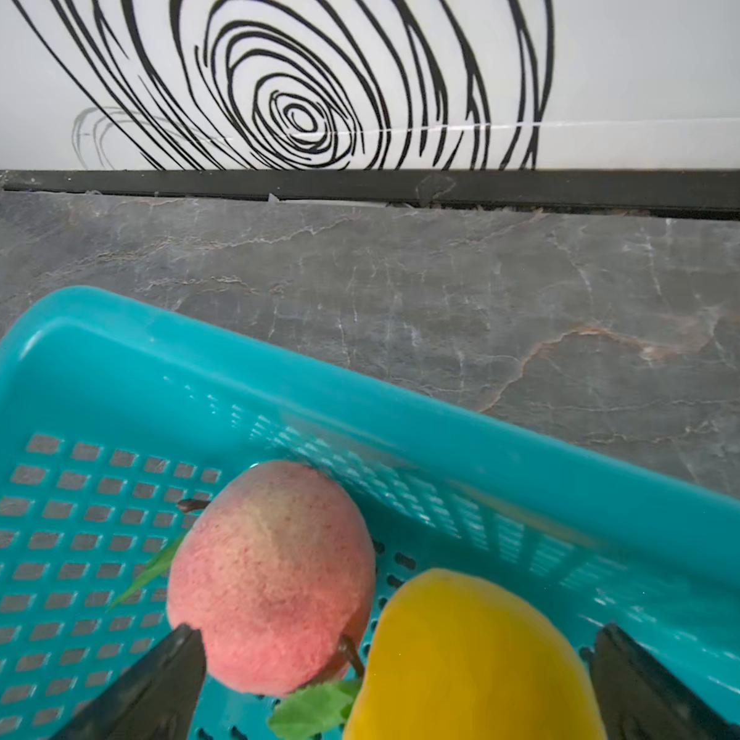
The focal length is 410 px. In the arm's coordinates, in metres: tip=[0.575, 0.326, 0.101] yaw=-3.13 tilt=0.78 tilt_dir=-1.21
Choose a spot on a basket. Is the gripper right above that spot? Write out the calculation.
Basket: pixel (267, 383)
Going straight down, the gripper lands at: (477, 554)
Gap right in the picture: about -0.033 m
Gap up in the picture: about 0.047 m
Picture right, in the arm's axes = (cos(yaw), sin(yaw)) = (cos(-3.13), sin(-3.13)) = (-1.000, -0.012)
Picture up, in the arm's axes = (-sin(yaw), cos(yaw)) = (0.012, -1.000)
Move = gap right * picture right + gap up * picture up = -0.033 * (-1.000, -0.012) + 0.047 * (0.012, -1.000) = (0.034, -0.047) m
Goal = tip + move = (0.575, 0.326) + (0.034, -0.047) = (0.609, 0.279) m
Distance to move = sqrt(0.034^2 + (-0.047)^2) = 0.058 m
Lined up (within 0.02 m)? 0.058 >= 0.02, so no
